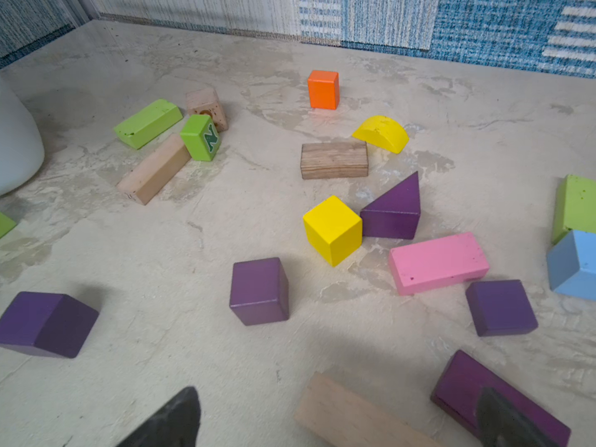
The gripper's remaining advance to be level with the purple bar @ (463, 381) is four centimetres.
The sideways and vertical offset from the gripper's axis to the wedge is four centimetres to the right and two centimetres up.
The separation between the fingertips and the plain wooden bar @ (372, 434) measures six centimetres.
